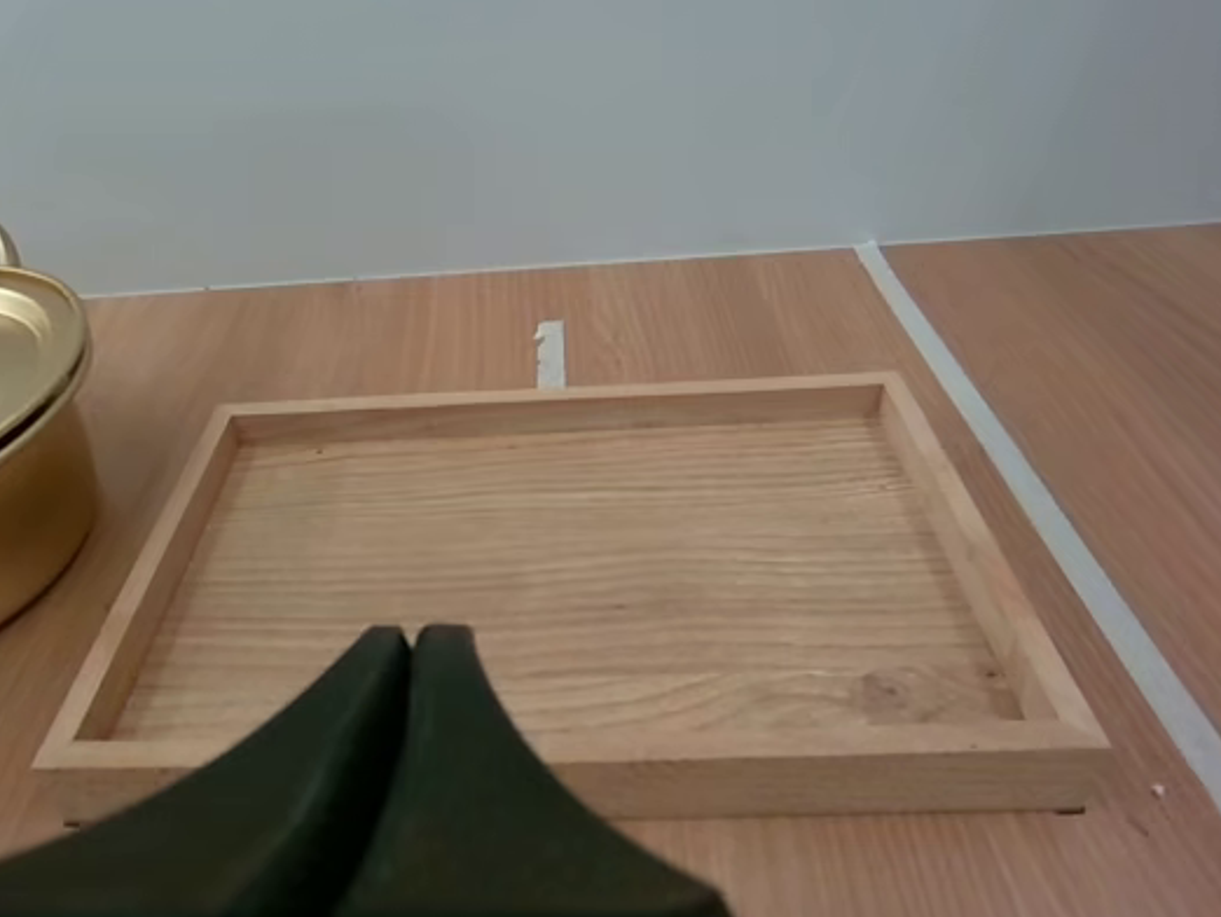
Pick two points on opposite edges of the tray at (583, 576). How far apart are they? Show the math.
Real span ≈ 25.9 cm
Opposite edges: (110, 611), (1022, 590)
Span in the image = √((1022 − 110)² + (611 − 590)²) = 912 px
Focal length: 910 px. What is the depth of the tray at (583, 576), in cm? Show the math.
Distance = focal length × real span / span in the image = 910 × 25.9 / 912 = 25.8 cm
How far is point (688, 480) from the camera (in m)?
0.318
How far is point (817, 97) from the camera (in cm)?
42.3
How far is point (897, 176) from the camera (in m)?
0.446
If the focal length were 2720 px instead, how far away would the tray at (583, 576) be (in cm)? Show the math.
Distance = focal length × real span / span in the image = 2720 × 25.9 / 912 = 77.2 cm
